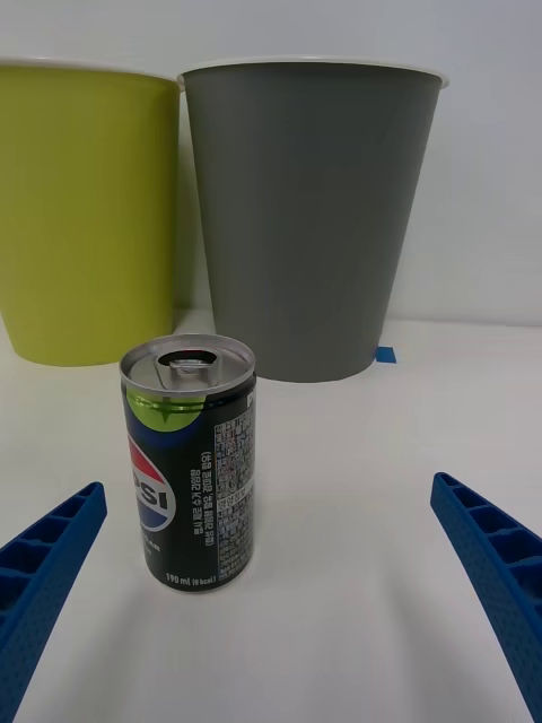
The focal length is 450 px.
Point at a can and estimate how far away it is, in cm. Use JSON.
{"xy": [189, 462], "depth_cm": 16.1}
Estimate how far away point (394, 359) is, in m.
0.421
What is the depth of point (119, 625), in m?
0.177
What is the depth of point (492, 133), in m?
0.435
